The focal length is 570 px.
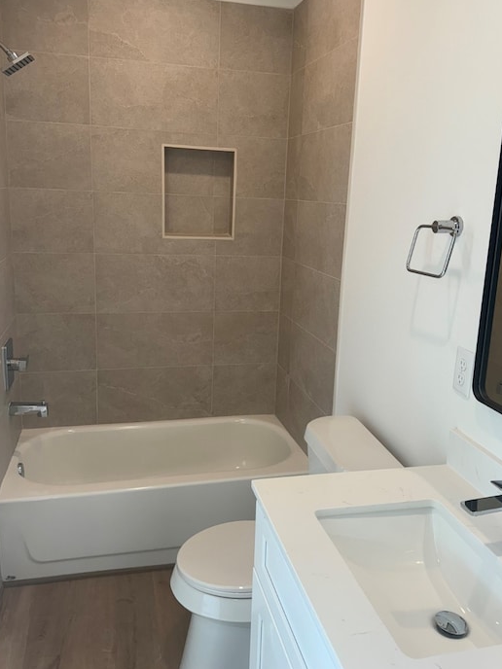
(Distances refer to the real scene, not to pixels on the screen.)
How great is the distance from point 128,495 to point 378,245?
4.64 ft

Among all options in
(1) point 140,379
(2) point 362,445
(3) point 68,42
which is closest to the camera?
(2) point 362,445

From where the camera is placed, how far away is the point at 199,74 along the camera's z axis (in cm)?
267

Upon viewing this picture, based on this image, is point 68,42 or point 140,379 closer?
point 68,42

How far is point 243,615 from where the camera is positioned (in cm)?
173

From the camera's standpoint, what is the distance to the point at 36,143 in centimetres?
257

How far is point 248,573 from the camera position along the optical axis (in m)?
1.80

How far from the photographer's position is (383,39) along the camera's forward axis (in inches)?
72.2

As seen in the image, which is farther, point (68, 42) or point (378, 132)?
point (68, 42)

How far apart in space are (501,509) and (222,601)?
95 centimetres

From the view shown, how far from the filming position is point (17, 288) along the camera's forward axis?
2.71 metres

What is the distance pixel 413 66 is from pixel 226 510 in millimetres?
1856

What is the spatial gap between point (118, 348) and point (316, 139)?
4.61 ft

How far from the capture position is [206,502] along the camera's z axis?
8.12 ft

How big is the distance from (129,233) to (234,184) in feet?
1.89

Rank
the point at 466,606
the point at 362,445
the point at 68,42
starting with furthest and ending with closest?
the point at 68,42 → the point at 362,445 → the point at 466,606

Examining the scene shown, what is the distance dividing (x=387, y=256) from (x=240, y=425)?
155cm

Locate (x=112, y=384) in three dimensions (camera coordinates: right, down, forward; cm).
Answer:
(-71, 26, 295)

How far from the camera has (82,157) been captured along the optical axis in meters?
2.63

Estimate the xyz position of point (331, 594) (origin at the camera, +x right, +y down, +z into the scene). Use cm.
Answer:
(14, 46, 104)

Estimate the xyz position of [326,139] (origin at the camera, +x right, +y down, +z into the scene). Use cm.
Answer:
(31, -80, 233)

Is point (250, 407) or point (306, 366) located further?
point (250, 407)

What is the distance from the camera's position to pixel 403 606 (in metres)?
1.24
